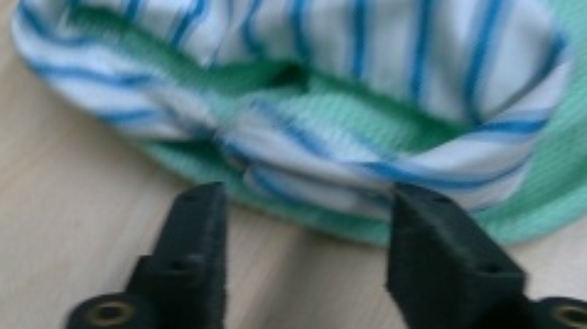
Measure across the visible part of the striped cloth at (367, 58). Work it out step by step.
Real span ≈ 12.4 cm
Edge pixels: (25, 58), (568, 58)
Span in pixels = 568 − 25 = 543 px
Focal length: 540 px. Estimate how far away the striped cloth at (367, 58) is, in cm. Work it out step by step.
Distance = focal length × real span / span in pixels = 540 × 12.4 / 543 = 12.3 cm
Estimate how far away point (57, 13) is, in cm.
13.6
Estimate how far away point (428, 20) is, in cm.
11.1
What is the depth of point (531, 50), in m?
0.108
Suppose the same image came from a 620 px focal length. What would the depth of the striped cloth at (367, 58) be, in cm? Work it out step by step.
Distance = focal length × real span / span in pixels = 620 × 12.4 / 543 = 14.2 cm
